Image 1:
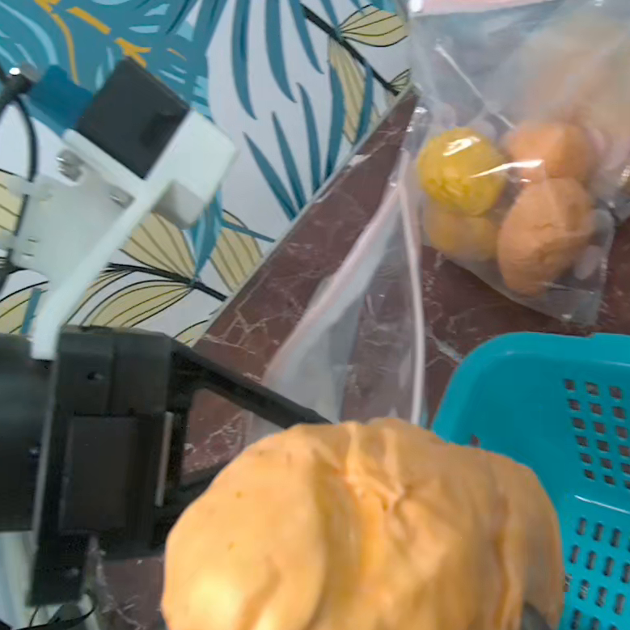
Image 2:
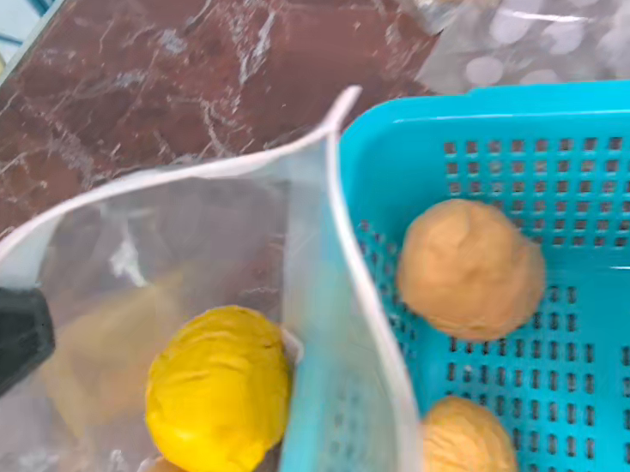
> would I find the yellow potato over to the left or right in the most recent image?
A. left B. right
B. right
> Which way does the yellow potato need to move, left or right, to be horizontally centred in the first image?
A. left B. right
A. left
